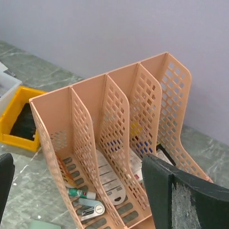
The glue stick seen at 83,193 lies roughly 43 centimetres from the fingertips.
